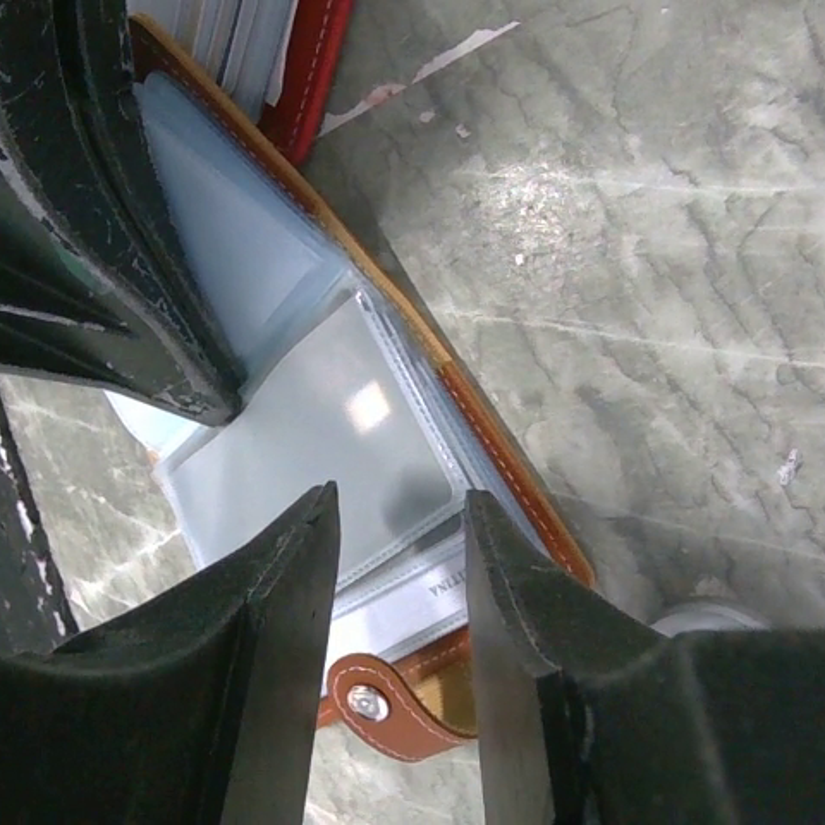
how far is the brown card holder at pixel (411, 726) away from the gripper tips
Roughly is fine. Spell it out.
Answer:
Fifty-one millimetres
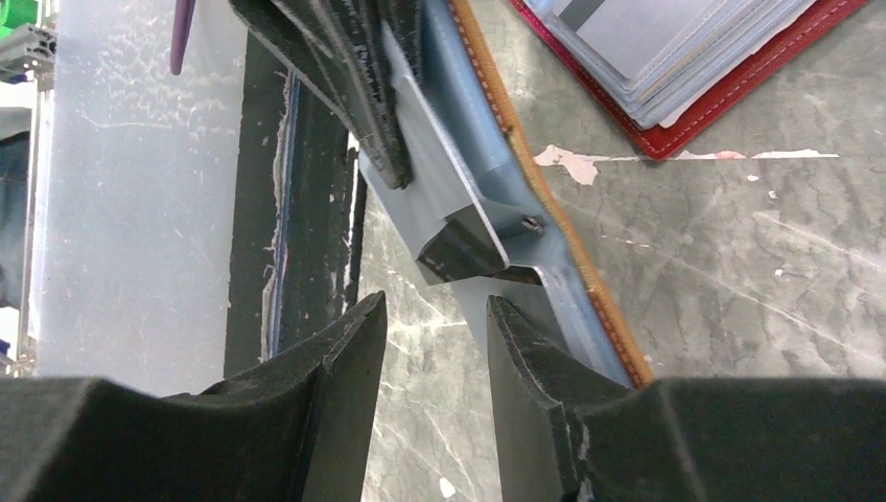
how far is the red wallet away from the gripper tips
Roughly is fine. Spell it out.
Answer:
One hundred thirteen millimetres
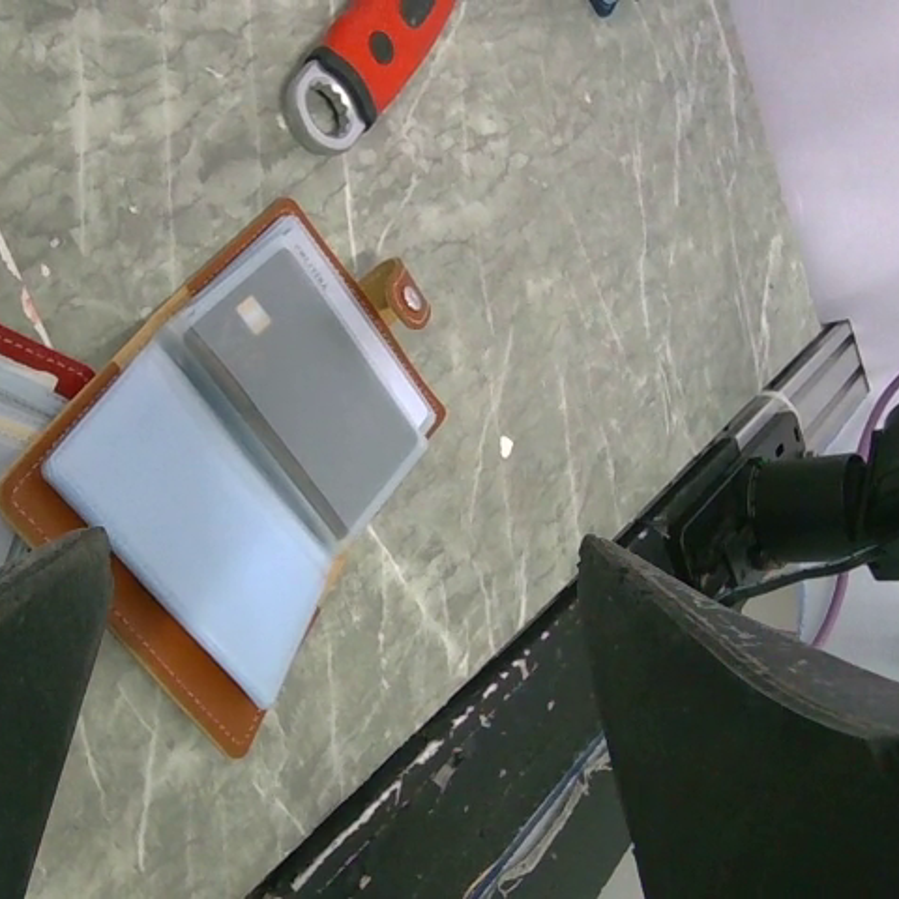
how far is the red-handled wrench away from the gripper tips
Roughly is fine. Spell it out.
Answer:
Two hundred twenty-one millimetres
